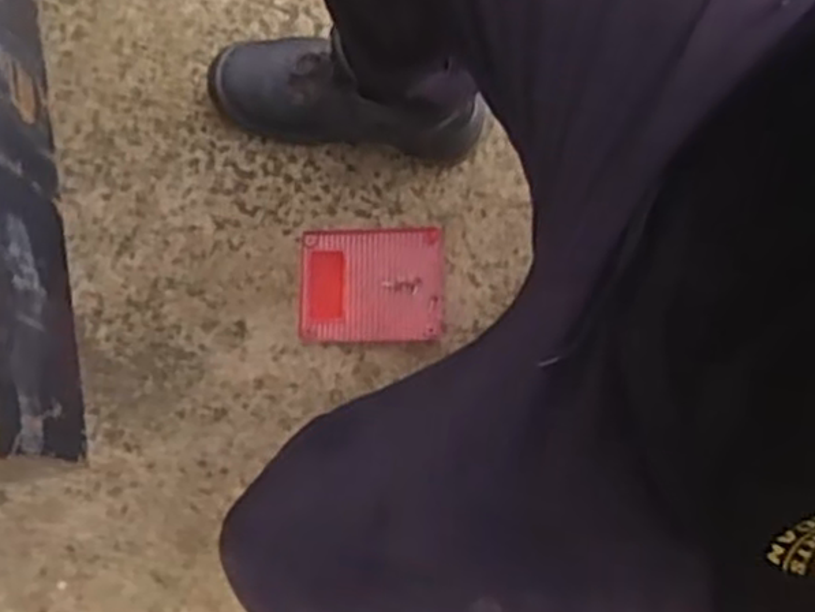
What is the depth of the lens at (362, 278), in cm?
94.5
